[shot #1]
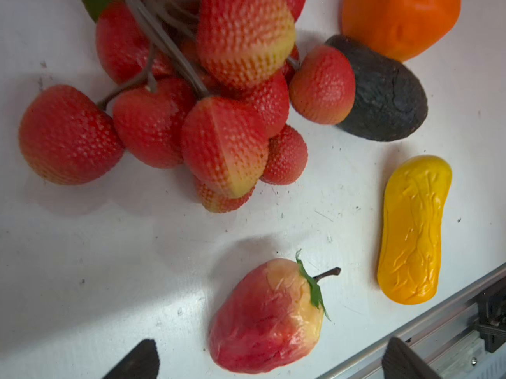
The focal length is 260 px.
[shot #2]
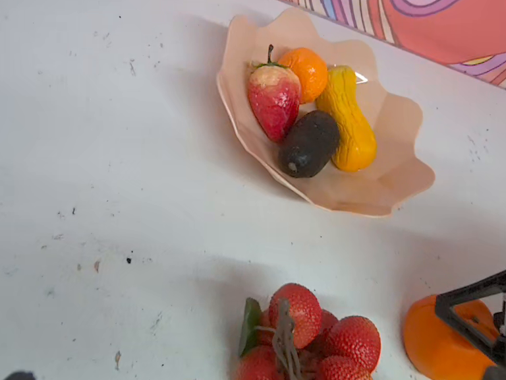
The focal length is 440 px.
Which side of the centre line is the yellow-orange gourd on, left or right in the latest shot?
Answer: right
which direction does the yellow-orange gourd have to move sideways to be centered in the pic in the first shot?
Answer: left
